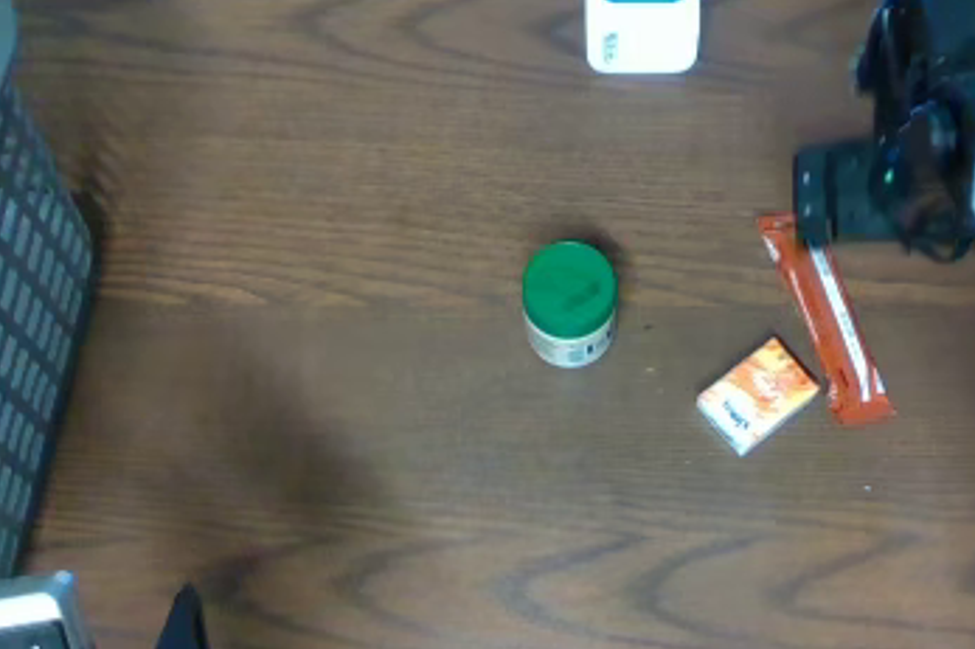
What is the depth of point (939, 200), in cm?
74.2
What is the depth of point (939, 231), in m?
0.819
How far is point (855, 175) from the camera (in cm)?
81.7
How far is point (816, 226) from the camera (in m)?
0.839
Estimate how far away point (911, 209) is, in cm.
77.4
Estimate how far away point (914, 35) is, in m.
0.724
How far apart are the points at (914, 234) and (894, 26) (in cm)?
14.1
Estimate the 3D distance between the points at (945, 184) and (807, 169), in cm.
17.0
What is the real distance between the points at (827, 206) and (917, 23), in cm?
14.5
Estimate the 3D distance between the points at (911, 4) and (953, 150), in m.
0.119
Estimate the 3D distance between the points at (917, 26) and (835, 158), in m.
0.114
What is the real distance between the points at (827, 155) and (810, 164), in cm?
1.3
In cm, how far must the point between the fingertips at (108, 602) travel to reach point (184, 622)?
6.5
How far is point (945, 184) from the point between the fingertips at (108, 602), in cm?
47.3
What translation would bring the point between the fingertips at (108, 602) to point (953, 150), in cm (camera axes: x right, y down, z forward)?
41.8, -22.5, 3.2
